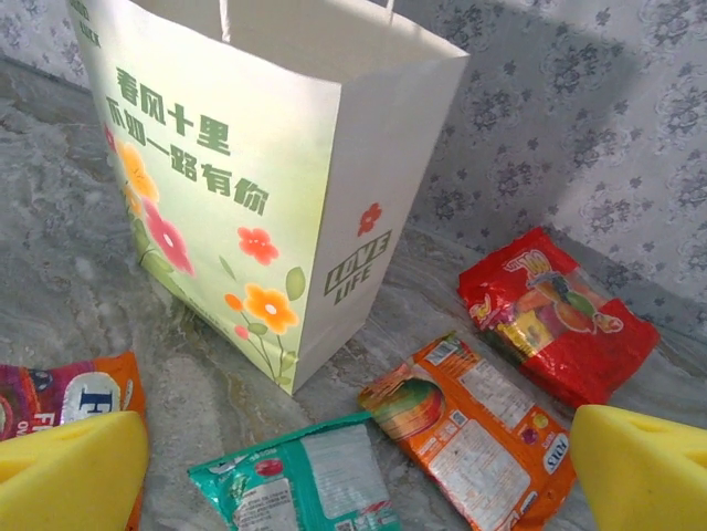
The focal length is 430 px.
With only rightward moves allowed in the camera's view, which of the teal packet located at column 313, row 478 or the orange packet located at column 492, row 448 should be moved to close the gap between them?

The teal packet

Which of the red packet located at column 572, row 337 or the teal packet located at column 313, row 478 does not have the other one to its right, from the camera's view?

The red packet

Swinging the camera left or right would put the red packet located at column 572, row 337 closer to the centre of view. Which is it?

Right

